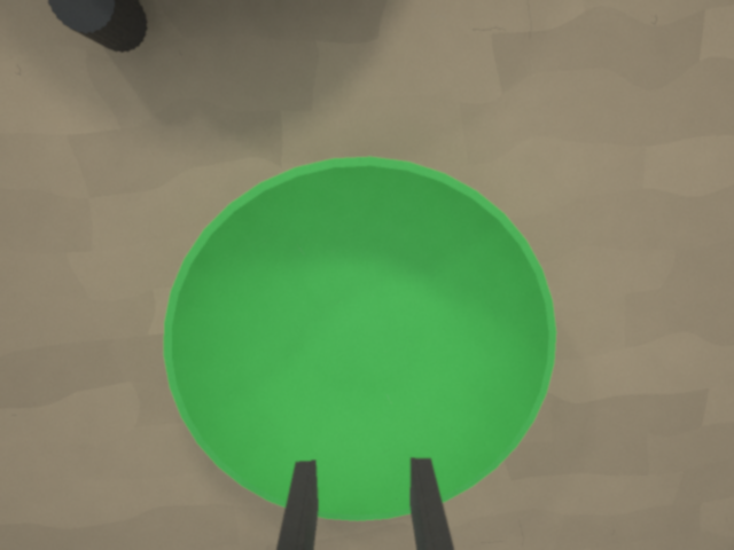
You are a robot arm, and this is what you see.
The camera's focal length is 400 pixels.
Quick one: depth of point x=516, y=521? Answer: About 22.2cm.
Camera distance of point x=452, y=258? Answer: About 17.3cm.
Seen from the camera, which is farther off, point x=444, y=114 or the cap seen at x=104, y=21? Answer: Point x=444, y=114.
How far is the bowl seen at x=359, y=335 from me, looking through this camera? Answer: About 18.8cm.
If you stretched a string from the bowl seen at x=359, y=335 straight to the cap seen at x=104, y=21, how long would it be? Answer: About 15.3cm.
